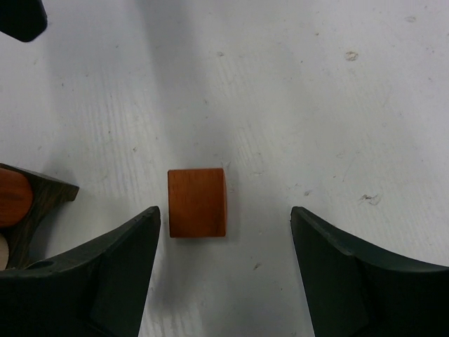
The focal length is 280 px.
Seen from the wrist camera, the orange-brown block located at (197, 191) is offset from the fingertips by 16 millimetres left.
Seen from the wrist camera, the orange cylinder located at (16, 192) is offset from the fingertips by 99 millimetres left.
